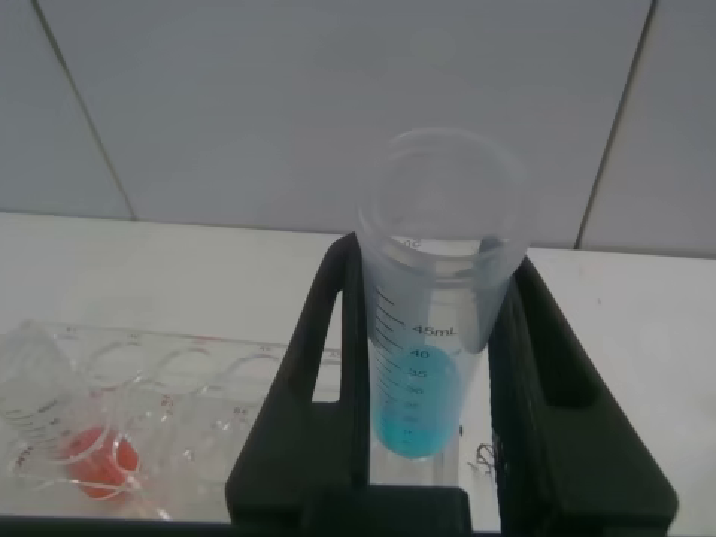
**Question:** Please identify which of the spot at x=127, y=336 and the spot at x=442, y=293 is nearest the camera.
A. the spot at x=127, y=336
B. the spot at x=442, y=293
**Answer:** B

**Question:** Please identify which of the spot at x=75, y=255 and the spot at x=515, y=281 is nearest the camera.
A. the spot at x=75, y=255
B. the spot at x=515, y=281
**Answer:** B

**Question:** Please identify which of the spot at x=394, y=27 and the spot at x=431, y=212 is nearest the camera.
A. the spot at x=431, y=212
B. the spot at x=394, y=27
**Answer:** A

